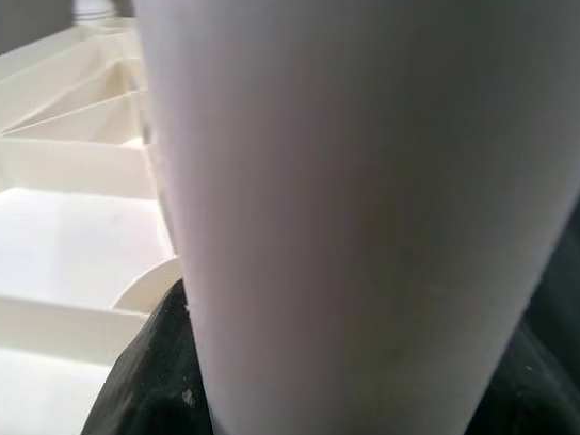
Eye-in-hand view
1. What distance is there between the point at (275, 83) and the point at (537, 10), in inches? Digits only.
0.9
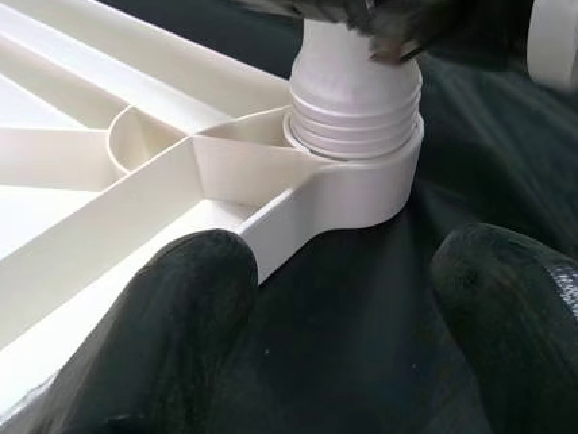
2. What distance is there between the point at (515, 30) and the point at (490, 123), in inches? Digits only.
5.3
